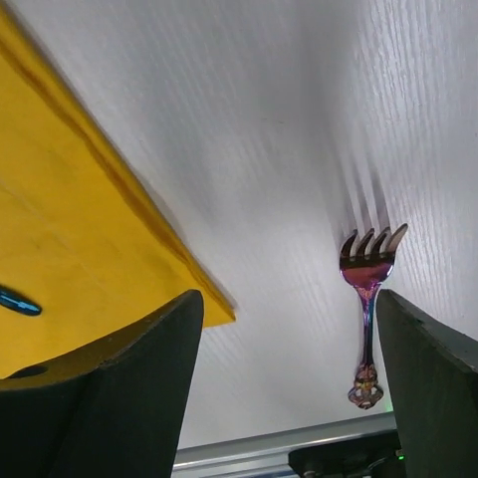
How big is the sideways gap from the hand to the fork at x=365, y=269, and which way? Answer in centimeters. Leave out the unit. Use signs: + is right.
3.5
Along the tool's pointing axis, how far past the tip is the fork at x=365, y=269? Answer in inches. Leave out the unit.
1.0
